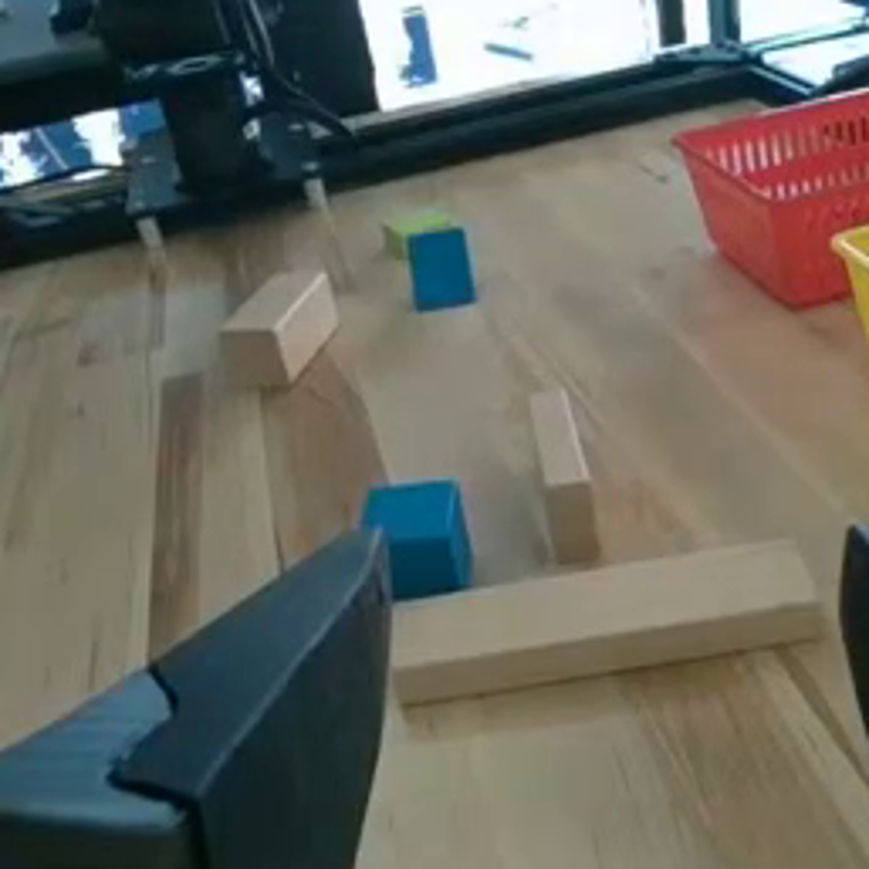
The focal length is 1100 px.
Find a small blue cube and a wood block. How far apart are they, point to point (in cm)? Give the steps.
Small blue cube: pixel (417, 515), depth ≈ 33.8 cm
Wood block: pixel (711, 603), depth ≈ 30.9 cm
Offset in the image plane ≈ 8.8 cm
Depth offset = 33.8 - 30.9 = 2.9 cm
Straight-line distance = √(offset in the image plane² + depth offset²) = √(8.8² + 2.9²) = 9.3 cm
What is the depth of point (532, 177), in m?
0.694
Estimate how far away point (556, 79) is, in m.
0.826
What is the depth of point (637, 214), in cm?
61.5
